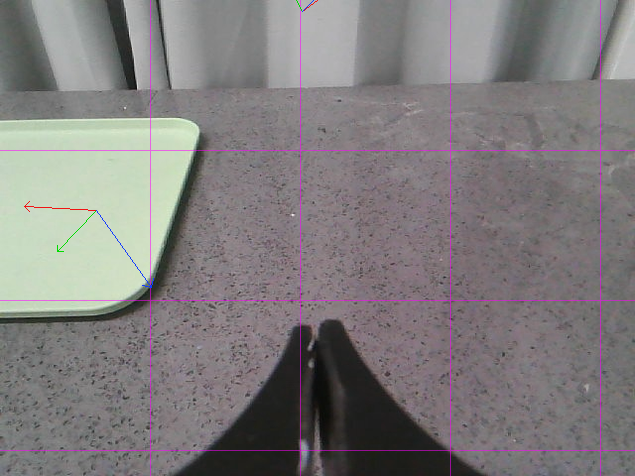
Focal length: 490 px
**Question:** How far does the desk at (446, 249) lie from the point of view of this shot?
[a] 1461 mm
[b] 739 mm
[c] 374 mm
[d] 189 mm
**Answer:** [c]

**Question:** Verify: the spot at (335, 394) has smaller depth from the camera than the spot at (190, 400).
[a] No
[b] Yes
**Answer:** [b]

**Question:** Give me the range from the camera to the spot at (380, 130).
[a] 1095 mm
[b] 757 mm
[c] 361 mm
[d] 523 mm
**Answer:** [d]

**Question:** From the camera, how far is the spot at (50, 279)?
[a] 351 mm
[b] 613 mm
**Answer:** [a]

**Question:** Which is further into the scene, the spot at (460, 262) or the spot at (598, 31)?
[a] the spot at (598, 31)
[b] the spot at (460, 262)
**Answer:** [a]

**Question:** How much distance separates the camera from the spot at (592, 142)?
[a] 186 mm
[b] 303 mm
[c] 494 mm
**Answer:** [c]

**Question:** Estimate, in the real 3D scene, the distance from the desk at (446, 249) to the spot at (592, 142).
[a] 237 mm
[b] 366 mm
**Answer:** [a]

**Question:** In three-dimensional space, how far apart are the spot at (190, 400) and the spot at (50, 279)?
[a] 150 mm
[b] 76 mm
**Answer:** [a]

